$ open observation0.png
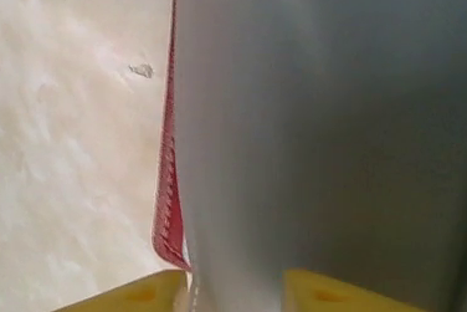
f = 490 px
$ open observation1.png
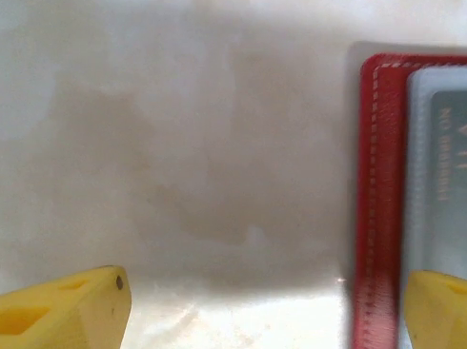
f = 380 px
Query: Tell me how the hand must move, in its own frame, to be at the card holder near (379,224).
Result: 32 millimeters to the right; 5 millimeters up; 20 millimeters forward
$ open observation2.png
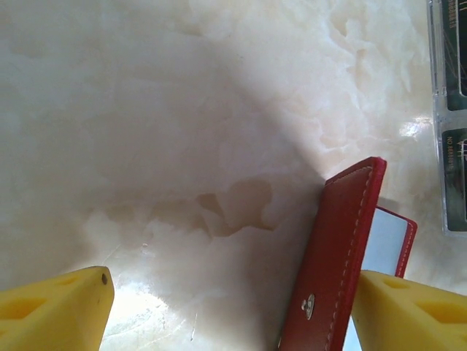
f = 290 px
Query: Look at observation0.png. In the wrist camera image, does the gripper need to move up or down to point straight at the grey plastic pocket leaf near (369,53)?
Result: up
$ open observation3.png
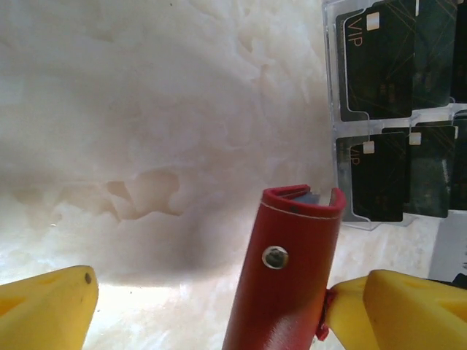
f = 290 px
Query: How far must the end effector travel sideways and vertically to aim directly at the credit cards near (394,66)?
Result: 125 millimeters to the right; 53 millimeters up
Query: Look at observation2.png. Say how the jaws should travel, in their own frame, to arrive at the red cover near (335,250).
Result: 39 millimeters to the right; 1 millimeter up; 15 millimeters forward
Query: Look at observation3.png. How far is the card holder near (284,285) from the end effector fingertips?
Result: 17 millimeters
